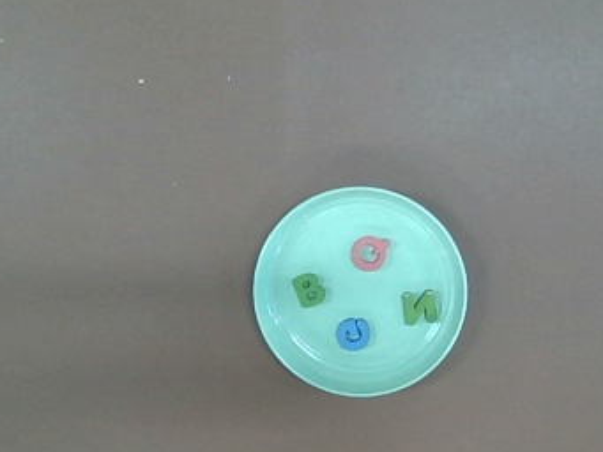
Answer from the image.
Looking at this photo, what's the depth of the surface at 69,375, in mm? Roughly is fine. Approx. 704 millimeters
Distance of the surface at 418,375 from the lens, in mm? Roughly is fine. Approx. 629 millimeters
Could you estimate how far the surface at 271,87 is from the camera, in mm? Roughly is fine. Approx. 649 millimeters
